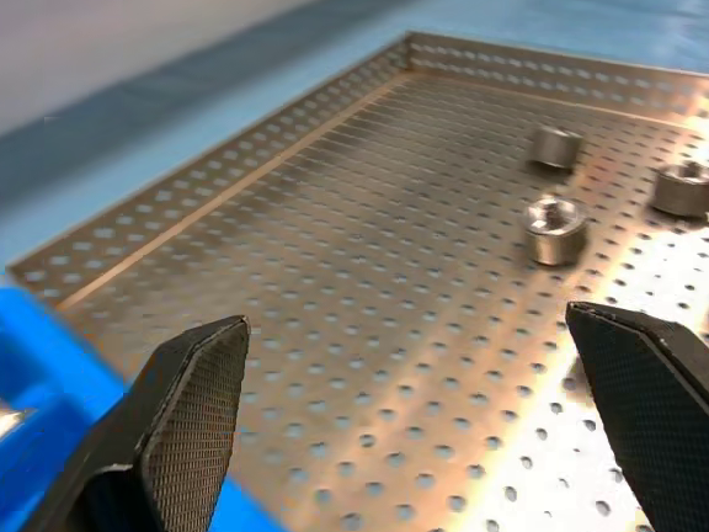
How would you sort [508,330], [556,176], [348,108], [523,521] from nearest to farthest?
[523,521] → [508,330] → [556,176] → [348,108]

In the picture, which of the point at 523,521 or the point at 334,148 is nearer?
the point at 523,521

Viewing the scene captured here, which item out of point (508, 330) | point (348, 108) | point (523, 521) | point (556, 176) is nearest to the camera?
point (523, 521)

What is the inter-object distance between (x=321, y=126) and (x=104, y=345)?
257mm

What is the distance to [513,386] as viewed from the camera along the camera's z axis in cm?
23.4

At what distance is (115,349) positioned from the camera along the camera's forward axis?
278 millimetres

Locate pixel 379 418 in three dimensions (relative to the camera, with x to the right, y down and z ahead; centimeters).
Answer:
(1.2, 7.2, 22.9)

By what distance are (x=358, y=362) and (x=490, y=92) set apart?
0.316 meters

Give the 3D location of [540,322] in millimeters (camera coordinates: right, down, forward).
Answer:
(100, 30, 259)

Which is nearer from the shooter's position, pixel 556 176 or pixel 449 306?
pixel 449 306

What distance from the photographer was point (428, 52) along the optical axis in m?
0.501

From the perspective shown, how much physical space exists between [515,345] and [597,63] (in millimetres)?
301

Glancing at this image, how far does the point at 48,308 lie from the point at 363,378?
210mm

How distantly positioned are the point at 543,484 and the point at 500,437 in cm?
2.5

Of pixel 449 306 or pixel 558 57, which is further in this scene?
pixel 558 57

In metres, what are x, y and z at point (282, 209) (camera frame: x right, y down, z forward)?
(-0.051, -0.040, 0.350)

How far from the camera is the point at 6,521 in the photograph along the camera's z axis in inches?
7.91

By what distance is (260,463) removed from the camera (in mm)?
218

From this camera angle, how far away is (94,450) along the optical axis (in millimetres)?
62

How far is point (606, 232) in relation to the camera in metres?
0.304

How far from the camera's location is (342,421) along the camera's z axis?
22.7 cm

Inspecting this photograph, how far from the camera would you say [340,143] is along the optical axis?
408 millimetres

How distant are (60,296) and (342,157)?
224 mm
